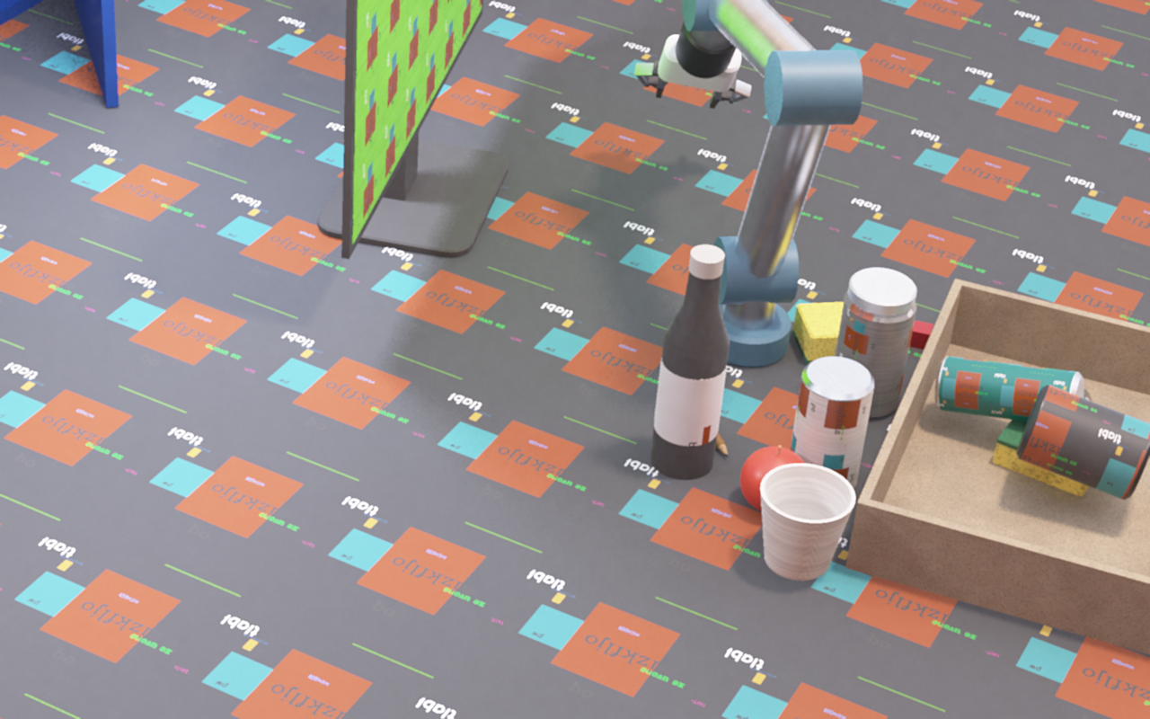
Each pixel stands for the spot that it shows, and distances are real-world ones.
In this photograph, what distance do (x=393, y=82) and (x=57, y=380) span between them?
17.50 inches

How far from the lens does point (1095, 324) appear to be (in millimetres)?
2310

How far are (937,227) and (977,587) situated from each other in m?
0.640

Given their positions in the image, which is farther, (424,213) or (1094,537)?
(424,213)

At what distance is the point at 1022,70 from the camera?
2.902 meters

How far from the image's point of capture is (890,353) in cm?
221.9

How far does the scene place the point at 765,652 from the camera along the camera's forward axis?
1978mm

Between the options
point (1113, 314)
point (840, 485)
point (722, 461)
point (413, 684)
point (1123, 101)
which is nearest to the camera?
point (413, 684)

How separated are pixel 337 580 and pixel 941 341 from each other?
2.171 ft

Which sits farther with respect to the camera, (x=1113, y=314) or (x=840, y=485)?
(x=1113, y=314)

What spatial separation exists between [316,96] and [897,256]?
0.709 m

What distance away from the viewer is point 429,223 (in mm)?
2485

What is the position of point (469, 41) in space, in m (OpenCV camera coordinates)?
(-0.130, -0.391, 2.856)

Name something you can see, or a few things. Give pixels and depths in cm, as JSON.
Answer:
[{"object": "can", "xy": [833, 415], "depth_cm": 209.6}]

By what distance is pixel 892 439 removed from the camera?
83.29 inches

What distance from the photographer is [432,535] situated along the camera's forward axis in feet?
6.800

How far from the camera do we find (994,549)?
79.14 inches

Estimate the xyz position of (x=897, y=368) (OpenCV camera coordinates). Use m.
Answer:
(0.311, 0.009, 2.237)
